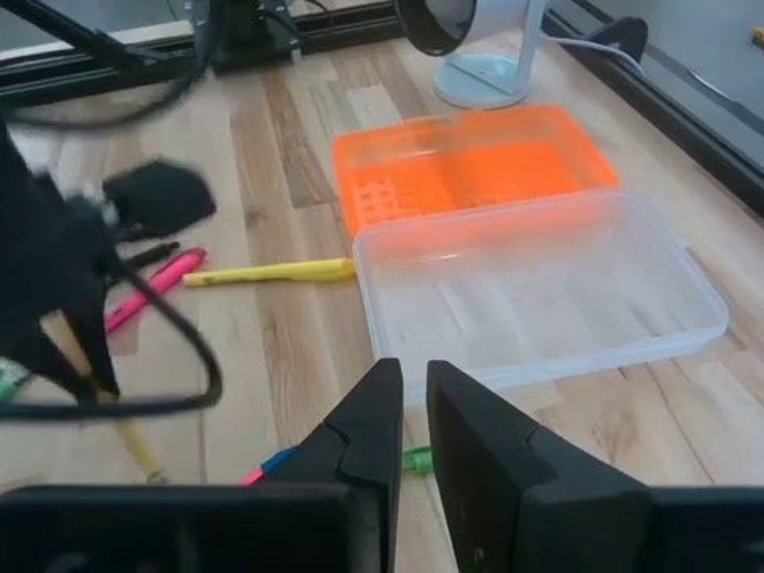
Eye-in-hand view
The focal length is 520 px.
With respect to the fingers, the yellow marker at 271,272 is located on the left.
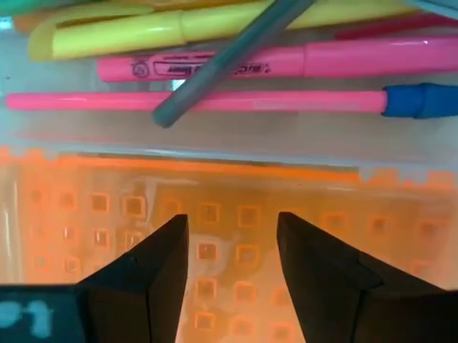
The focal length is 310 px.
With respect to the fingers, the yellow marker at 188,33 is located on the left.
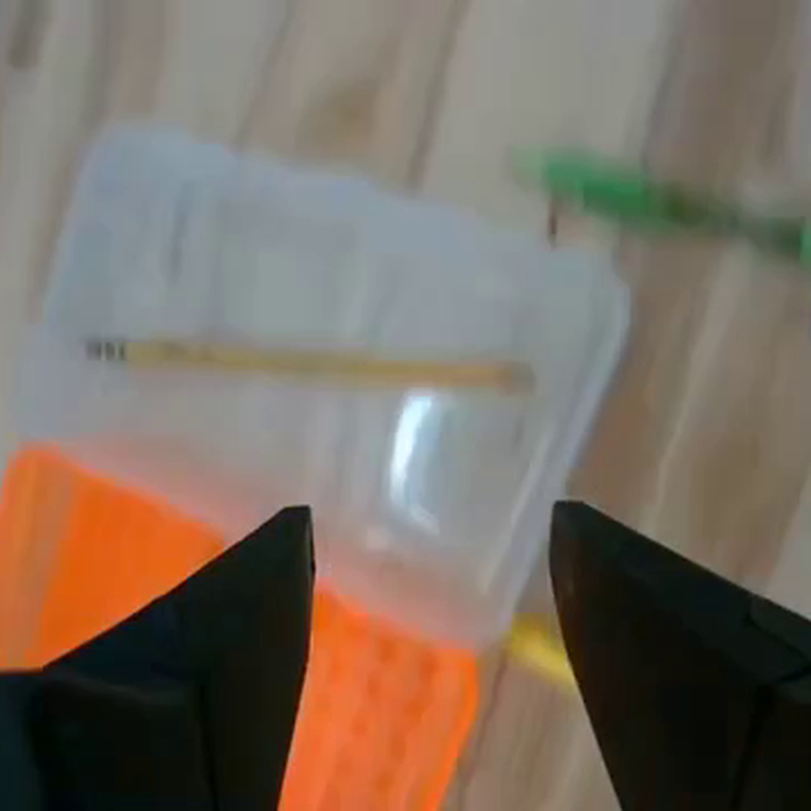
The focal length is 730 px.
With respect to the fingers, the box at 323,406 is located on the left.
